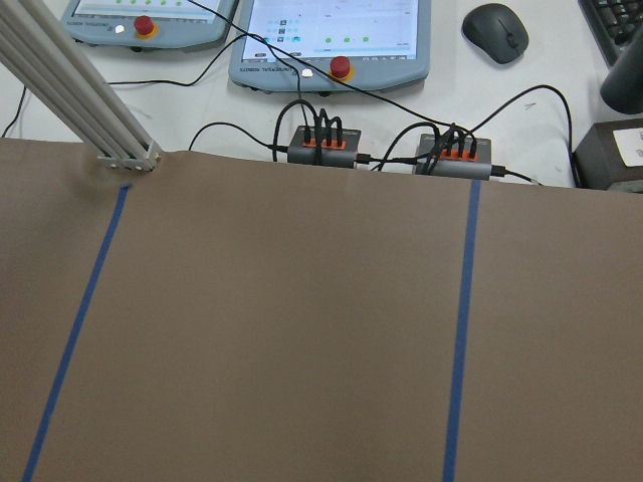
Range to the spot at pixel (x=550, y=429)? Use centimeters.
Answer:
About 41.1 cm.
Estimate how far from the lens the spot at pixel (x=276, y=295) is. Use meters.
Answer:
About 0.487 m.
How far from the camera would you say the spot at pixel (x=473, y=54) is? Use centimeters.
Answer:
About 69.4 cm.
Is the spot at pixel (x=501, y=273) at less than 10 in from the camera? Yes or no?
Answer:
No.
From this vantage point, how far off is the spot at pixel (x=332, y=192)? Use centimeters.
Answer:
About 52.3 cm.
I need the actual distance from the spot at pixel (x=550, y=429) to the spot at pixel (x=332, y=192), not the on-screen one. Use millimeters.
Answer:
About 313 mm.
